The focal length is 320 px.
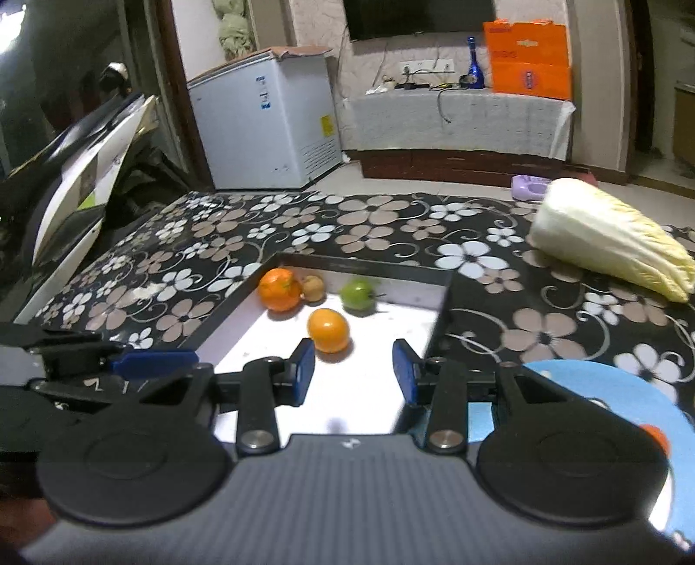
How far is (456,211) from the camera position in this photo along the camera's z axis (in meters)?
0.422

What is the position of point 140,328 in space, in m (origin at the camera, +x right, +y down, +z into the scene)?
(-0.248, 0.071, 0.314)

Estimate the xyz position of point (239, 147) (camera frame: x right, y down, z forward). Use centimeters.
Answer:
(-73.1, -77.3, 189.4)

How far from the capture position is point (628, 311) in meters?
0.219

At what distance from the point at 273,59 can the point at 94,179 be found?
112.3cm

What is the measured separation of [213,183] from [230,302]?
2.233 meters

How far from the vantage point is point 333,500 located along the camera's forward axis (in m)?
0.040

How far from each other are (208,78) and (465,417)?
2242 mm

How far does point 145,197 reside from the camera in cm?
117.8

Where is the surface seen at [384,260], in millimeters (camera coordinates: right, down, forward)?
(35, -8, 355)

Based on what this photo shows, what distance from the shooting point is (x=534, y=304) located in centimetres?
25.7

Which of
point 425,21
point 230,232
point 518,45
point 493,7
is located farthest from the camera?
point 425,21

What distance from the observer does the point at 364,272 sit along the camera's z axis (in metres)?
0.282

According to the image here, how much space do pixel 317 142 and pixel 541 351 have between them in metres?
1.978

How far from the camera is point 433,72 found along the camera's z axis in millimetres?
1696

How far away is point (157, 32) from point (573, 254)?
2625 mm

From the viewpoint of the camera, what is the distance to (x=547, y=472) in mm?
41

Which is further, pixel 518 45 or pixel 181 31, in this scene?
pixel 181 31

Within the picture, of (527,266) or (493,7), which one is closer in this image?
(527,266)

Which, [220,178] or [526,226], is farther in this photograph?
[220,178]

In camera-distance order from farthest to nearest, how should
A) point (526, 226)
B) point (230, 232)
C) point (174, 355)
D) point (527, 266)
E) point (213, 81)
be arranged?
point (213, 81) > point (230, 232) > point (526, 226) > point (527, 266) > point (174, 355)

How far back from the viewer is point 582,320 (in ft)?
0.745

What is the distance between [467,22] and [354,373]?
6.583ft
